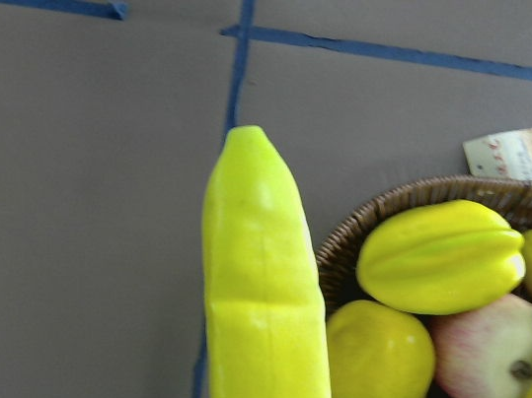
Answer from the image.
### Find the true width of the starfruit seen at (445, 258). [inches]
Roughly 3 in.

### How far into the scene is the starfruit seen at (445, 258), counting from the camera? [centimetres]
Estimated at 28 cm.

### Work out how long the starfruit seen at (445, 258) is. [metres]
Roughly 0.10 m at its longest.

